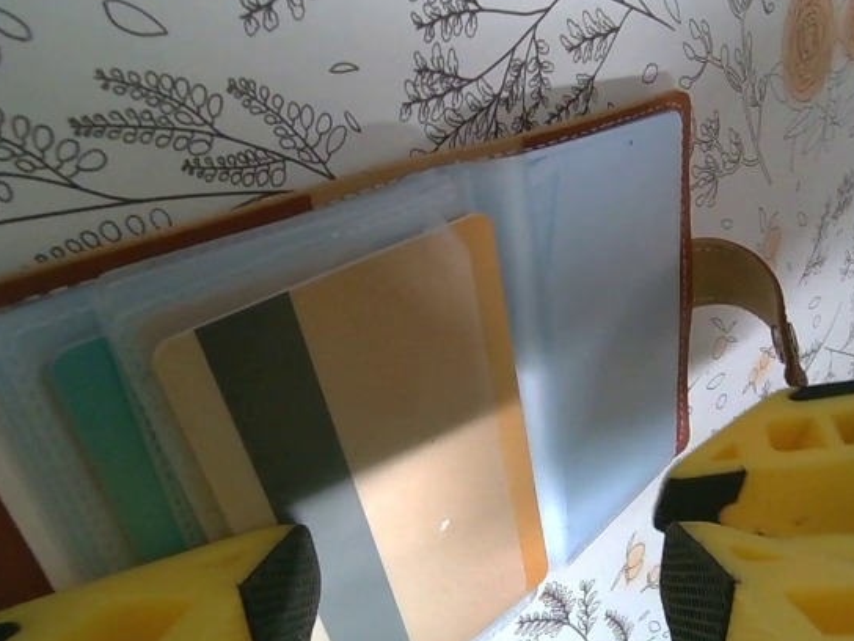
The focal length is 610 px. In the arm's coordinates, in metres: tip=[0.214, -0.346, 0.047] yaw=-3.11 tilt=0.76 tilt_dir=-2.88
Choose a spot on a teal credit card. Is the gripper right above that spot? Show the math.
Teal credit card: pixel (87, 380)
Where the gripper would land: (415, 504)
Offset right in the image ≈ -0.043 m
Offset up in the image ≈ 0.033 m
Image right, in the arm's axes = (cos(yaw), sin(yaw)) = (cos(-3.11), sin(-3.11)) = (-1.000, -0.032)
Image up, in the arm's axes = (-sin(yaw), cos(yaw)) = (0.032, -1.000)
Move = offset right × image right + offset up × image up = -0.043 × (-1.000, -0.032) + 0.033 × (0.032, -1.000) = (0.044, -0.032) m
Target = tip + move = (0.214, -0.346) + (0.044, -0.032) = (0.258, -0.378) m
Length of the move = √(0.044² + (-0.032)²) = 0.054 m
Lined up (within 0.02 m)? 0.054 ≥ 0.02, so no
